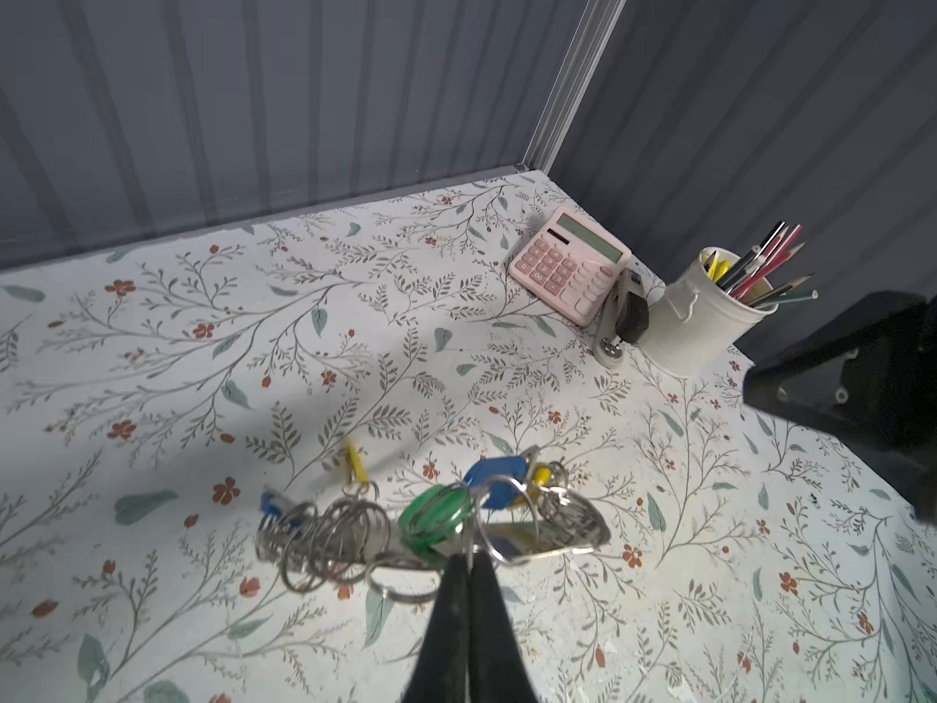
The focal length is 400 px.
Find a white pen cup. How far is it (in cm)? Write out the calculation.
Position in the image: (698, 318)
Edges: (673, 283), (726, 348)
Size in the image = sqrt((726 - 673)**2 + (348 - 283)**2) = 84 px
Actual size ~ 8.9 cm
Distance from the camera = focal length * actual size / size in the image = 400 * 8.9 / 84 = 42.4 cm
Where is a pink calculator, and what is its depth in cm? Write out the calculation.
Position in the image: (573, 259)
Edges: (534, 235), (608, 291)
Size in the image = sqrt((608 - 534)**2 + (291 - 235)**2) = 93 px
Actual size ~ 11.7 cm
Distance from the camera = focal length * actual size / size in the image = 400 * 11.7 / 93 = 50.3 cm
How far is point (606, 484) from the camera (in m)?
0.363
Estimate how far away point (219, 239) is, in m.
0.387
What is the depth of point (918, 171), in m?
0.420
